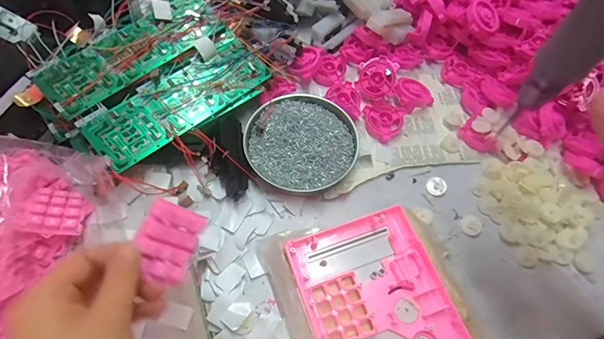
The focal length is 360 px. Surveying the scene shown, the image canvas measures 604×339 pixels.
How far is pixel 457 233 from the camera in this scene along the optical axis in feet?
1.373

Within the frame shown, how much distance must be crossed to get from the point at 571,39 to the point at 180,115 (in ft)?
1.178

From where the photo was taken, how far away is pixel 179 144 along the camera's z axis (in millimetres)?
390

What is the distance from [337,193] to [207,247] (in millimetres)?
159

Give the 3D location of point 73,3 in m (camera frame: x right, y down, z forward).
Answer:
(-0.287, -0.208, 0.452)

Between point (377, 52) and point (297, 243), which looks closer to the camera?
point (297, 243)

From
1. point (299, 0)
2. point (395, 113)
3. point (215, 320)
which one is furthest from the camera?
point (299, 0)

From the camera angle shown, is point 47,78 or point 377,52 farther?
point 377,52

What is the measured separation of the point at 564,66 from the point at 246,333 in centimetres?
34.8

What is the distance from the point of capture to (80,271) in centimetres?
23.5

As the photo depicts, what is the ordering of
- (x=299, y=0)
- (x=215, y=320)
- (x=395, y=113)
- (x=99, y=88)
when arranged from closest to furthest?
(x=215, y=320) < (x=99, y=88) < (x=395, y=113) < (x=299, y=0)

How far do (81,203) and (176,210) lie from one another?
0.569 ft

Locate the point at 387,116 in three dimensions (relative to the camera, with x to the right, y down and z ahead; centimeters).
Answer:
(11.1, -6.9, 47.0)

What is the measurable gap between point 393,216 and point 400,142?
0.125 m

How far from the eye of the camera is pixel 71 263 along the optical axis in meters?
0.233

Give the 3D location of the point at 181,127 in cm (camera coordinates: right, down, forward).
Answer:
(-13.6, -4.7, 40.7)

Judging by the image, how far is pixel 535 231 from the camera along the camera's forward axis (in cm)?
41.5

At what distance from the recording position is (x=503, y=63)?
19.52 inches

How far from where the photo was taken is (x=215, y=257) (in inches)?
15.01

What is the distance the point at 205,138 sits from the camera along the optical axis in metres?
0.408

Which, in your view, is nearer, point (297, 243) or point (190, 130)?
point (297, 243)

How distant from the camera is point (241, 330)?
357mm

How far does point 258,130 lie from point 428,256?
0.240 meters
